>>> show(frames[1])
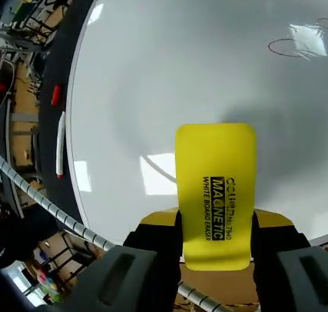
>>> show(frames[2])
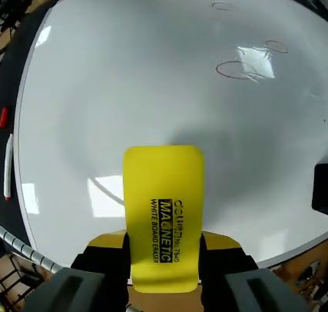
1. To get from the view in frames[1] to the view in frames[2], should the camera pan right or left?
right
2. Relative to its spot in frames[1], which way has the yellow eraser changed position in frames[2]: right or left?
left
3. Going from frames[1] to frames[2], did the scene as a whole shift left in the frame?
yes
